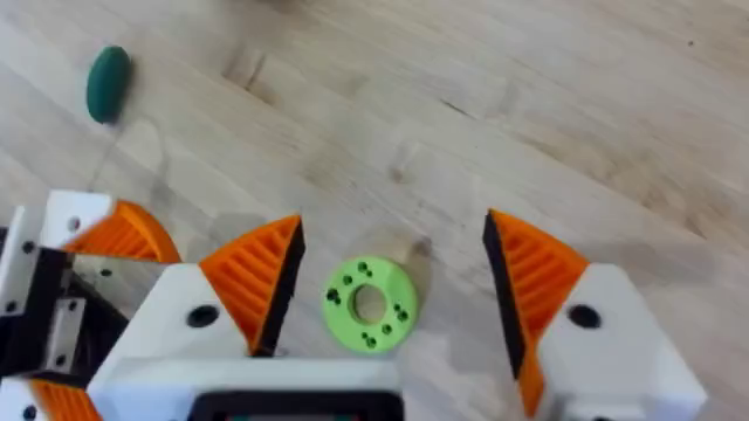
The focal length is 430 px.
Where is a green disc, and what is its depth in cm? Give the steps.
Pixel: (365, 337)
Edges: (336, 270), (404, 338)
Size in the image = sqrt((404 - 336)^2 + (338 - 270)^2) = 96 px
Physical size ≈ 8.7 cm
Distance = focal length * physical size / size in the image = 430 * 8.7 / 96 = 39.0 cm
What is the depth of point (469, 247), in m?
0.392
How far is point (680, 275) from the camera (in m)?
0.349
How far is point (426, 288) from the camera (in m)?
0.398
